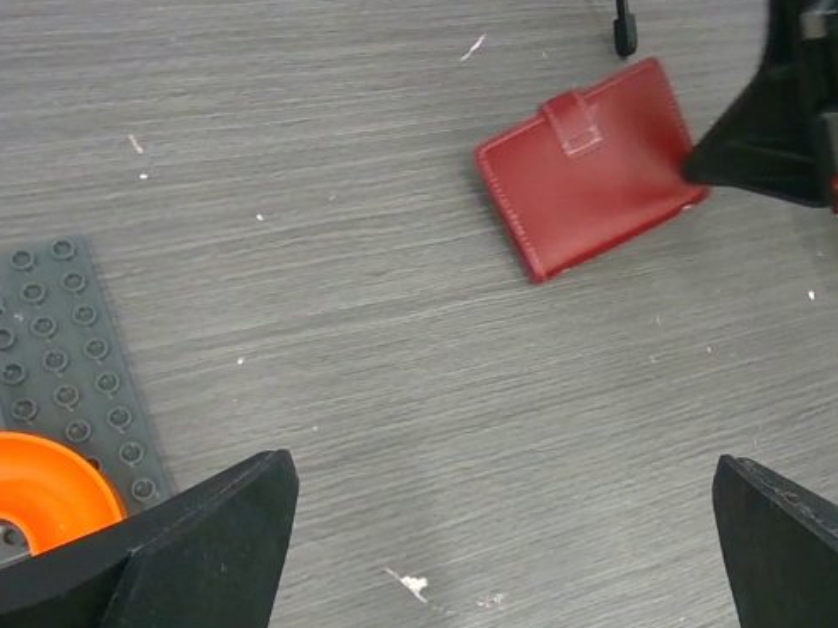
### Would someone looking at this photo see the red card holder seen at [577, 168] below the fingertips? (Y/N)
N.

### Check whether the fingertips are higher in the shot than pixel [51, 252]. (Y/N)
N.

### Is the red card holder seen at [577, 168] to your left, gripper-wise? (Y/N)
N

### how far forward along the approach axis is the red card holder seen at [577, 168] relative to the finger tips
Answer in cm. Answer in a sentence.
Along where the gripper points, the separation between its tips and the red card holder seen at [577, 168] is 23.5cm.

